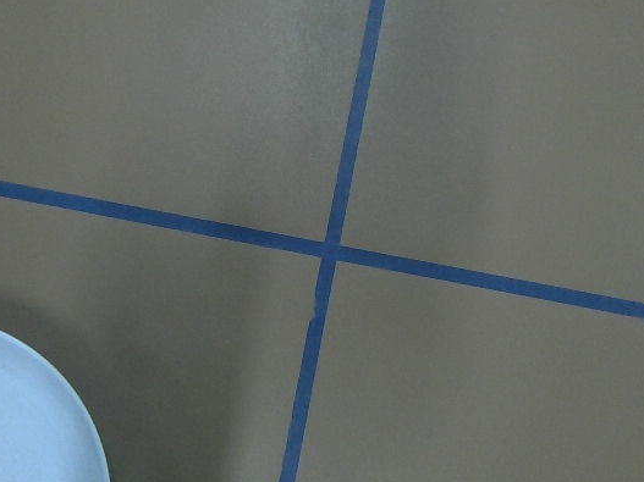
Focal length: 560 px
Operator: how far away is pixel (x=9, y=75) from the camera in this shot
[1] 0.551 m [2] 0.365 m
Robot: 2
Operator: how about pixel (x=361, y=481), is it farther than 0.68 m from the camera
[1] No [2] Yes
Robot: 1
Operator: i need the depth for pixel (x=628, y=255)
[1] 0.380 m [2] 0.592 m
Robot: 1
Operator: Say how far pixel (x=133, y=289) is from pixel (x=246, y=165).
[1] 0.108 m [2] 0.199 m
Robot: 1
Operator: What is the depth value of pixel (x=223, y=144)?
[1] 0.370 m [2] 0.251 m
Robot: 1
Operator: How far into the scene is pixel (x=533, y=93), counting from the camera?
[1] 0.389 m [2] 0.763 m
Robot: 1
